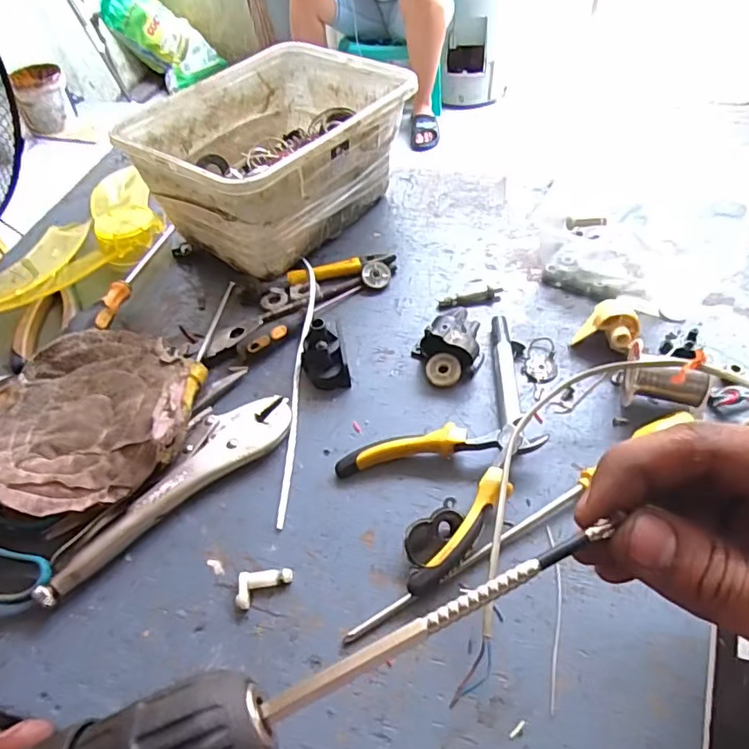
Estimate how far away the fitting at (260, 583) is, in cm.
38.3
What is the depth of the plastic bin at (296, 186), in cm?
59.9
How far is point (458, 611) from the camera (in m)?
0.168
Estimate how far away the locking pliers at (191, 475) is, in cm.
43.4
